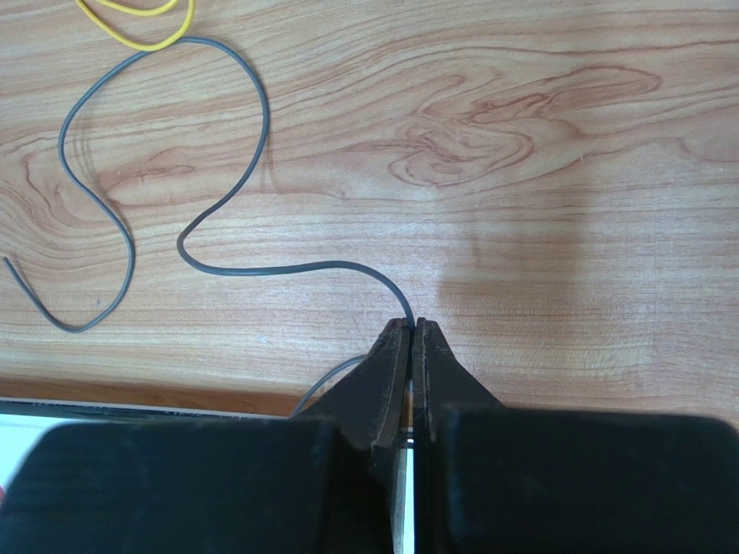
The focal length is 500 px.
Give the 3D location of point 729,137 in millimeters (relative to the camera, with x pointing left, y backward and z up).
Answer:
(-98, -126, 38)

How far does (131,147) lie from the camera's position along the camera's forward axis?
0.664 ft

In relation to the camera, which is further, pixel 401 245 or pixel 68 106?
pixel 68 106

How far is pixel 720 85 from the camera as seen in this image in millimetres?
124

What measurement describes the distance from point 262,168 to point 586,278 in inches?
4.63

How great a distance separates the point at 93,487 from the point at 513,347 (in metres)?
0.147

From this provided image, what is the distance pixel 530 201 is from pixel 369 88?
0.208 ft

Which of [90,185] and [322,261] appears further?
[90,185]

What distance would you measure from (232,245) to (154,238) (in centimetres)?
3.7

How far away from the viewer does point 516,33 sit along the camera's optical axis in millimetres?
140

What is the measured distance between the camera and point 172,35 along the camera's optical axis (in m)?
0.177

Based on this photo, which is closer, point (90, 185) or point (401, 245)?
point (401, 245)

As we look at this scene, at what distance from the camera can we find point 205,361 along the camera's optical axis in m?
0.216

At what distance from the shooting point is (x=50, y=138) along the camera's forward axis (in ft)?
0.712

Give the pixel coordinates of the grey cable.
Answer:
(259,272)

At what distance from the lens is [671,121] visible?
0.130 m

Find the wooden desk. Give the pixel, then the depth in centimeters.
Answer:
(641, 231), 14.0 centimeters

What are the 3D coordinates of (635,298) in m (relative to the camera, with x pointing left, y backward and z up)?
(-0.081, -0.145, -0.007)

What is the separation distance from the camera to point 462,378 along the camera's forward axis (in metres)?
0.094
